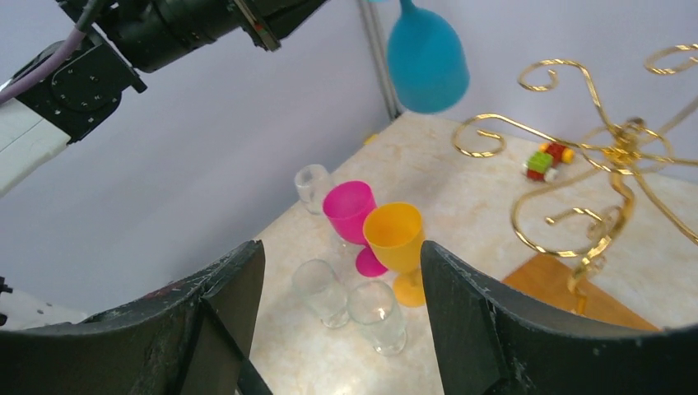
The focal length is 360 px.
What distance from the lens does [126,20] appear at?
0.957 feet

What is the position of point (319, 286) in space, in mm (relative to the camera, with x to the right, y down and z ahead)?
(-49, 144, 591)

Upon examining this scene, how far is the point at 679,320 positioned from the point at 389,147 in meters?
0.622

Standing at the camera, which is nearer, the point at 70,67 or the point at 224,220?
the point at 70,67

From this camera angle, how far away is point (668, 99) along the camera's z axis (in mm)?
537

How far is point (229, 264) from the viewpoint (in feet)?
0.370

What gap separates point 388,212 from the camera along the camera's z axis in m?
0.524

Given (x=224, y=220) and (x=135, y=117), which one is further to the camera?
(x=224, y=220)

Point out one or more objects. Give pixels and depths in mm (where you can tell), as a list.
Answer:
- glass (426, 58)
- rack (610, 157): 272 mm

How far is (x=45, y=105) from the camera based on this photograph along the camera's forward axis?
0.278m

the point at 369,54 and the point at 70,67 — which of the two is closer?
the point at 70,67

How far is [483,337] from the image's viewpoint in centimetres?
8.1

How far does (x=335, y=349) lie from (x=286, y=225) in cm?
32.6

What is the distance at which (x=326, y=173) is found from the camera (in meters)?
0.613

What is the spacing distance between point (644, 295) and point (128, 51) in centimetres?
67.4

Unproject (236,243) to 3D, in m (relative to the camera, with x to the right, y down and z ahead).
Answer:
(-0.276, 0.108, 0.871)

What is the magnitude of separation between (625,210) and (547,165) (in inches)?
13.70

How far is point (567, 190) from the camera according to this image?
0.646 m
